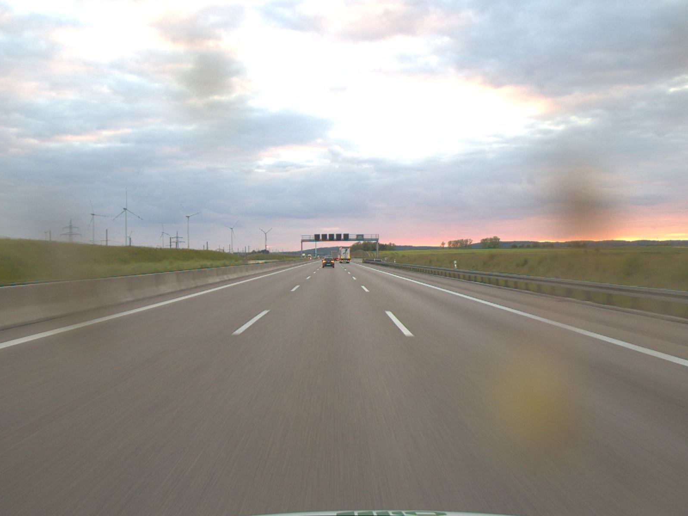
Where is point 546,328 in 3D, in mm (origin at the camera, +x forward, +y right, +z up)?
(15020, 4401, -1468)

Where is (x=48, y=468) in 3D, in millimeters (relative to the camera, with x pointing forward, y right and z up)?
(5016, -2113, -1435)

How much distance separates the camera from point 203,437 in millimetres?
5956

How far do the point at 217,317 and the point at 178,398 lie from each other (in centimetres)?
1010

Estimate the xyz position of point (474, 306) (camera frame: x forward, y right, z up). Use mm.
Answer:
(21593, 4081, -1447)

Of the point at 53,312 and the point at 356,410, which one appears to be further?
the point at 53,312

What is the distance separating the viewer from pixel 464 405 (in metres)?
7.27

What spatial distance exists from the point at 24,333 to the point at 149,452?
30.6ft

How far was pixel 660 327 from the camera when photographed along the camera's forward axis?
596 inches

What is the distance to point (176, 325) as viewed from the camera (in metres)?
15.4

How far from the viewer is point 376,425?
633 centimetres

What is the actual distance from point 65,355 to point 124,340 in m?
2.00

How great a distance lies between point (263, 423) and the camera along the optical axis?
20.7ft

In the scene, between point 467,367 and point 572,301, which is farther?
point 572,301

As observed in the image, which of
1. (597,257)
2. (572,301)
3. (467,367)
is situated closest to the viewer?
(467,367)

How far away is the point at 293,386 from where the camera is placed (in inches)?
321

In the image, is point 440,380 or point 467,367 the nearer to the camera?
point 440,380

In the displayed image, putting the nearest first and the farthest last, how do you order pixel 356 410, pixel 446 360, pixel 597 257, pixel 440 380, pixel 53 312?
1. pixel 356 410
2. pixel 440 380
3. pixel 446 360
4. pixel 53 312
5. pixel 597 257

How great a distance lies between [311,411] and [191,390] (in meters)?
1.74

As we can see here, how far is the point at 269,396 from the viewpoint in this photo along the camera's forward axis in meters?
7.63

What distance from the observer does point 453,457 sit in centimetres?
531

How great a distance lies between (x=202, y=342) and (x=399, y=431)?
693 centimetres

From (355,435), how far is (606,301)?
19501 mm
